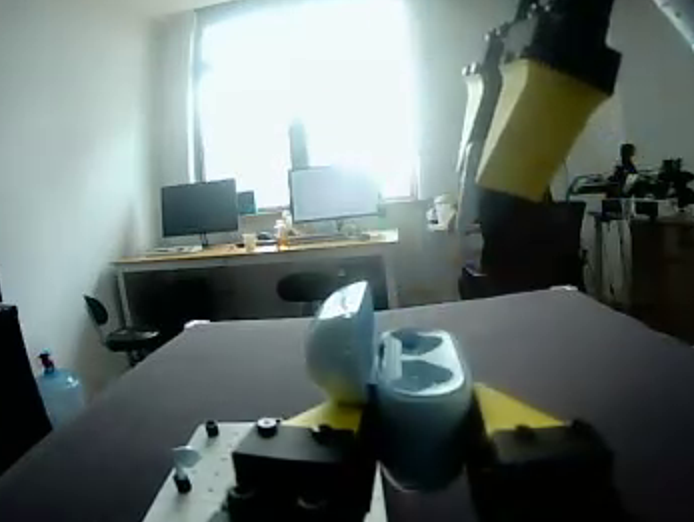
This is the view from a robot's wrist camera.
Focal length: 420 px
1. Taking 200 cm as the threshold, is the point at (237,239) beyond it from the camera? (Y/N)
Y.
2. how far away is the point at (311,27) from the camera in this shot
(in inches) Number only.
102.0
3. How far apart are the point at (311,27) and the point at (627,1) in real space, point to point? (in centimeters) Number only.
224.4
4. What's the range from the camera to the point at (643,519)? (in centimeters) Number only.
16.0
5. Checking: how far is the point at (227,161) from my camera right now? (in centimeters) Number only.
283.4
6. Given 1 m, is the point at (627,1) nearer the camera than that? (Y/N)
N.
